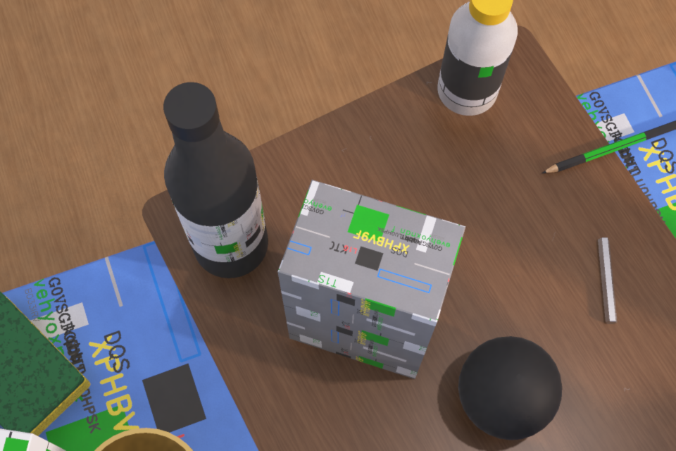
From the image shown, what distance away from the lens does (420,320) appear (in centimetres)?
57.7

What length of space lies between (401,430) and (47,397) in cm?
25.9

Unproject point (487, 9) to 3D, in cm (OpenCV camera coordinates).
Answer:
(10.7, -15.4, 68.3)

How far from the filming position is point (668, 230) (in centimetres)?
76.7

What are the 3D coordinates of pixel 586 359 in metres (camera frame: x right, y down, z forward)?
(0.189, 0.102, 0.729)

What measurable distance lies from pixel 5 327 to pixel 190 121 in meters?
0.27

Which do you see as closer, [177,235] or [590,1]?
[177,235]

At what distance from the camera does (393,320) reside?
0.59 m

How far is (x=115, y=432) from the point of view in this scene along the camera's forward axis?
2.326 feet

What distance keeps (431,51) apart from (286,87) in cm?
29.4

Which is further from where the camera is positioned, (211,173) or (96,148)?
(96,148)

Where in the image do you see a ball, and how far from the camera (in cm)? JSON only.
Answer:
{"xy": [510, 387], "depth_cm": 64.9}

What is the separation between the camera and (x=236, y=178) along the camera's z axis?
0.61 m

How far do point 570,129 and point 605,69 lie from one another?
114.2 cm

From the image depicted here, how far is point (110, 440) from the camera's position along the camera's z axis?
0.59 meters

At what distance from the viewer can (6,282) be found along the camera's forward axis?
1710mm

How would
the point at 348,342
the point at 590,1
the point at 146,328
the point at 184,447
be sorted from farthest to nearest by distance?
the point at 590,1 → the point at 146,328 → the point at 348,342 → the point at 184,447

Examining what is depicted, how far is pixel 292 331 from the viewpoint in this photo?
0.71 metres
